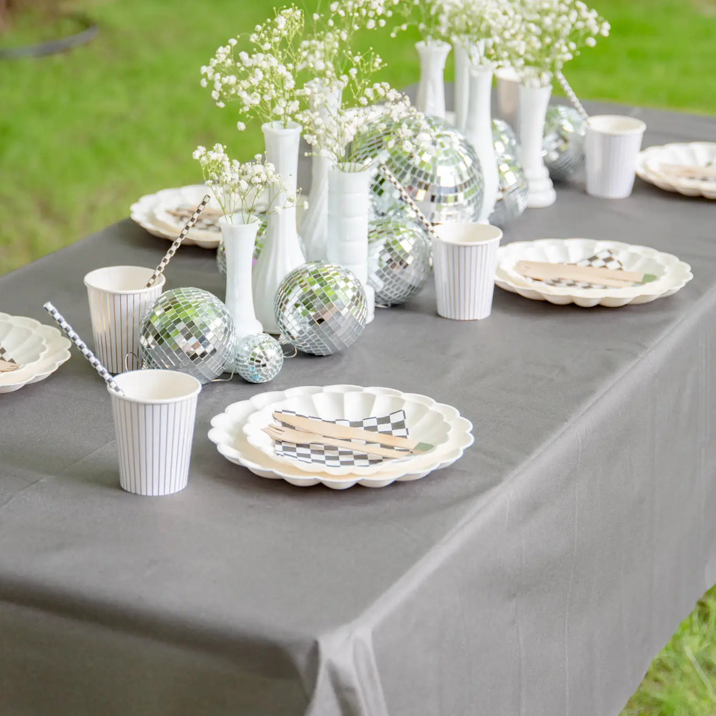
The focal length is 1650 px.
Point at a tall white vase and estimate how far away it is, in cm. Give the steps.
Pixel: (278, 224)
Edge pixels: (267, 331), (290, 122)
Apparent size = √((290 - 267)² + (331 - 122)²) = 210 px
Physical size ≈ 22.2 cm
Distance from the camera = focal length · physical size / apparent size = 1650 · 22.2 / 210 = 174.4 cm
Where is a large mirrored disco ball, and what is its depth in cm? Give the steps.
Pixel: (425, 169)
Edge pixels: (356, 138), (482, 198)
Apparent size = √((482 - 356)² + (198 - 138)²) = 140 px
Physical size ≈ 16.2 cm
Distance from the camera = focal length · physical size / apparent size = 1650 · 16.2 / 140 = 190.9 cm
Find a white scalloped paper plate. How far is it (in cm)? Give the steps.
Pixel: (299, 477)
Edge pixels: (209, 437), (462, 452)
Apparent size = √((462 - 209)² + (452 - 437)²) = 253 px
Physical size ≈ 22.8 cm
Distance from the camera = focal length · physical size / apparent size = 1650 · 22.8 / 253 = 148.7 cm
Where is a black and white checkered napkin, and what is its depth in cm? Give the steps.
Pixel: (340, 453)
Edge pixels: (275, 453), (406, 429)
Apparent size = √((406 - 275)² + (453 - 429)²) = 133 px
Physical size ≈ 12.0 cm
Distance from the camera = focal length · physical size / apparent size = 1650 · 12.0 / 133 = 148.9 cm
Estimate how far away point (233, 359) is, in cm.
164.9
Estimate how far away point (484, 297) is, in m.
1.816
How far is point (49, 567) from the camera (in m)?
1.353
